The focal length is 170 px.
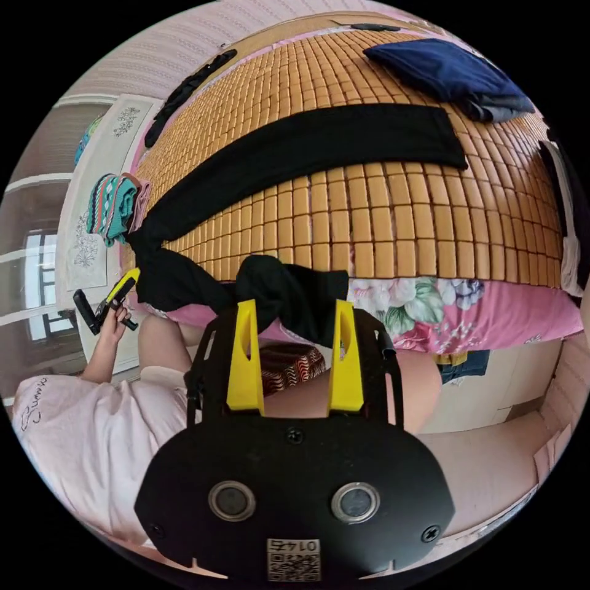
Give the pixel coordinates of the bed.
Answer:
[467,313]

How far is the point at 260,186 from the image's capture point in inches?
9.07

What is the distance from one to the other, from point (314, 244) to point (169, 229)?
1.348 ft

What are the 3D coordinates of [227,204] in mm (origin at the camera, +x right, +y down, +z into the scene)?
(-123, -172, 269)

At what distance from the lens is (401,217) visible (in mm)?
160

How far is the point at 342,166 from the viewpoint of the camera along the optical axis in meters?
0.18

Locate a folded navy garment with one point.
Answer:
(448, 70)

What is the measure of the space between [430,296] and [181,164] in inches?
26.77

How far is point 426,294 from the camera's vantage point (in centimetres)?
16.2

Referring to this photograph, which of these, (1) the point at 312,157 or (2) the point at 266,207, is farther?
(2) the point at 266,207

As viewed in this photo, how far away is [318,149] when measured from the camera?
178mm

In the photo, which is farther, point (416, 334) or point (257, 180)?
point (257, 180)

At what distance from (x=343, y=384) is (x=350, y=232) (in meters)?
0.18

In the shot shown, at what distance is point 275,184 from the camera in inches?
8.76

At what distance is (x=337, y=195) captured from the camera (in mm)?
190

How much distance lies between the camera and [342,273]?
0.637 ft

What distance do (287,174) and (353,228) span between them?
12.4cm

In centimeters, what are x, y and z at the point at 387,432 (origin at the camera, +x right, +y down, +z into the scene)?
(3.1, 4.4, 4.2)
